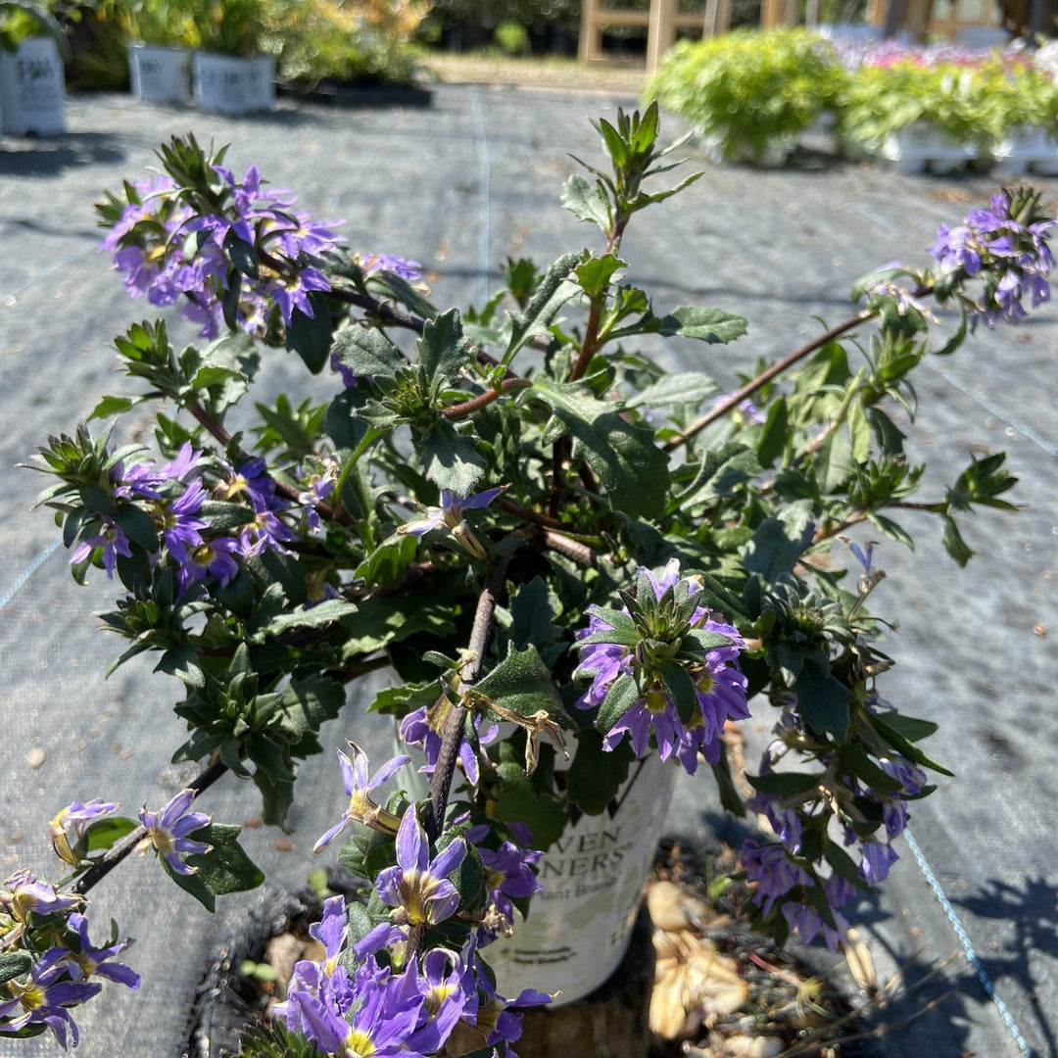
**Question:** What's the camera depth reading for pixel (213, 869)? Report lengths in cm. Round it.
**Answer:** The camera is 46 centimetres from pixel (213, 869).

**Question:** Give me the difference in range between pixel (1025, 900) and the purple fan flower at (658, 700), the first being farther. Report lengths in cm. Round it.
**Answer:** About 24 centimetres.

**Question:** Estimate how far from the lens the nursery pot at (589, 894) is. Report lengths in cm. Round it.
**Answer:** It's 59 centimetres away.

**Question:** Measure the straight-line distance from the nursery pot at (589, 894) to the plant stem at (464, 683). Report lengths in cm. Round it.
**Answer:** Best guess: 18 centimetres.

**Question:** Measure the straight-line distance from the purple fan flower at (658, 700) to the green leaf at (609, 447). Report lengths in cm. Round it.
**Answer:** It's about 10 centimetres.

